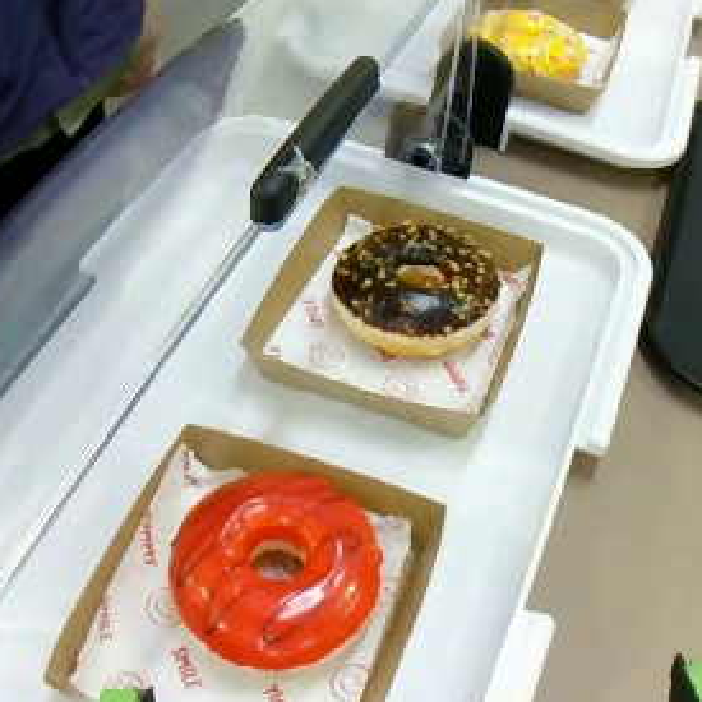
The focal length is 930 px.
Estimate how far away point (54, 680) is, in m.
0.35
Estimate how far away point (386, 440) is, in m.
0.47
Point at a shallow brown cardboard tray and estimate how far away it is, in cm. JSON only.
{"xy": [218, 448], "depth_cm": 43.2}
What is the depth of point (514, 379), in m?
0.50
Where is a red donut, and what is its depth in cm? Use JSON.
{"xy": [274, 621], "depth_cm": 36.7}
